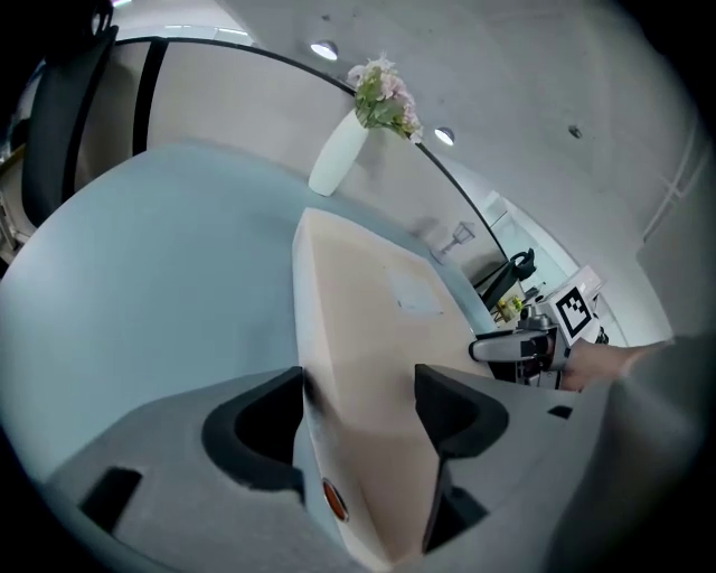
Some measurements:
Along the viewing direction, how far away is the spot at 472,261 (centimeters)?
about 85.2 cm
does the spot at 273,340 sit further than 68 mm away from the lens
yes
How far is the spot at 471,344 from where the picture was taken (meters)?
about 0.176 m
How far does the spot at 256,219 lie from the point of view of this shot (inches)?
about 8.2 in
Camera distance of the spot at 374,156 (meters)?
about 0.384 m
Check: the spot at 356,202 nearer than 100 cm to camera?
yes
